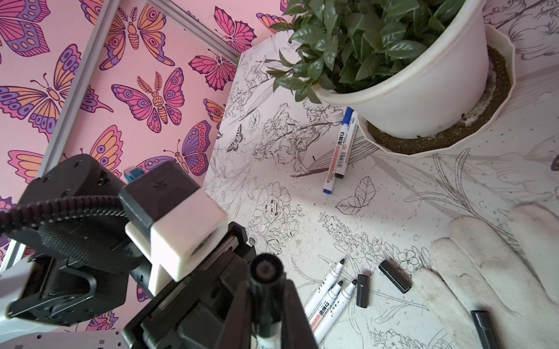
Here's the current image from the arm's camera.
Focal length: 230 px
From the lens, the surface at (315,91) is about 23.7 cm away.
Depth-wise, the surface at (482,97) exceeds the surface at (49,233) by 12.4 cm.
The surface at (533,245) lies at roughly 20.7 cm from the camera.
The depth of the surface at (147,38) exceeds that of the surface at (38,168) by 11.7 cm.
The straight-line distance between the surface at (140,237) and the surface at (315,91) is 19.9 cm.
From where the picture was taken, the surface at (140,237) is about 11.8 cm away.
